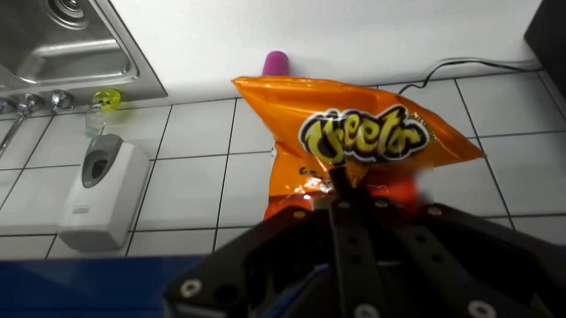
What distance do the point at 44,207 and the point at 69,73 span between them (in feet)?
1.240

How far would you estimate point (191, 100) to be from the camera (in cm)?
96.2

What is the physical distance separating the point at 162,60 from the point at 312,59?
390 millimetres

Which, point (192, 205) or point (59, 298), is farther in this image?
point (192, 205)

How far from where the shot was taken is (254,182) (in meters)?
0.778

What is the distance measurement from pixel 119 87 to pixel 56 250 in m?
0.455

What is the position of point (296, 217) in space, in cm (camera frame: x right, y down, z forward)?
(0.4, 2.3, 11.9)

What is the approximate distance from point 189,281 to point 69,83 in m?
1.044

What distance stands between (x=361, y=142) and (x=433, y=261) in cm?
6.3

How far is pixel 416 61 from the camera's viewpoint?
821 mm

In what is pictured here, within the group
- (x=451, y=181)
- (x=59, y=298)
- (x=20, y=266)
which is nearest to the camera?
(x=59, y=298)

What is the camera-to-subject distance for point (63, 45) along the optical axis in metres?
0.942

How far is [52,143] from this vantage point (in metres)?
0.958

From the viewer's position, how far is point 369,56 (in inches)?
31.96

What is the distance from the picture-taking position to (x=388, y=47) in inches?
31.14

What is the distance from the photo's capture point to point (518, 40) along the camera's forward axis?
0.767 metres

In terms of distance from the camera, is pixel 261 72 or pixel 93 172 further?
pixel 261 72

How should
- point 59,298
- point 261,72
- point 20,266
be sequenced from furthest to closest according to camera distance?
1. point 261,72
2. point 20,266
3. point 59,298

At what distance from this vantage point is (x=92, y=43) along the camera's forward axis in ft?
3.065

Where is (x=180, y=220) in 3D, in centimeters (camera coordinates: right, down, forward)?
(-24.4, 15.0, 74.8)

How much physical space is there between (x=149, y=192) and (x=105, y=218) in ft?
0.427

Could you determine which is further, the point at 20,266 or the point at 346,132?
the point at 20,266

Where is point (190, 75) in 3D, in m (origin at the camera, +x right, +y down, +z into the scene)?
(-0.261, -0.218, 0.881)
